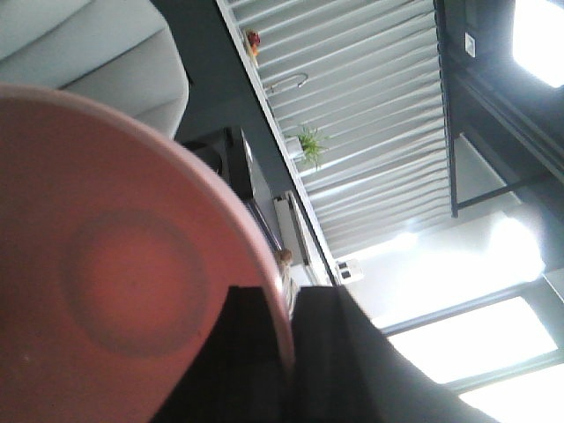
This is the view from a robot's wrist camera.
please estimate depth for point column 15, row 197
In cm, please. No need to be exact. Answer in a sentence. The estimated depth of point column 15, row 197 from the camera is 15 centimetres.
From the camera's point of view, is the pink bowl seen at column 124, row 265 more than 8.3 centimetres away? Yes.
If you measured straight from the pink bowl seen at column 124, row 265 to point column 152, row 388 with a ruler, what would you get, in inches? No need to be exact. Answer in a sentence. The real-world distance between the pink bowl seen at column 124, row 265 and point column 152, row 388 is approximately 2 inches.
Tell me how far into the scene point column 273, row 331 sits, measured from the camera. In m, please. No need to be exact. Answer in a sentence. In camera coordinates, point column 273, row 331 has a depth of 0.10 metres.
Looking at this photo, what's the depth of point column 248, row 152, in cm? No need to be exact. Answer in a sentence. Along the camera's viewing axis, point column 248, row 152 is 223 centimetres out.
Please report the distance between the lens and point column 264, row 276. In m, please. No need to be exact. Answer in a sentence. The distance from the camera to point column 264, row 276 is 0.11 metres.
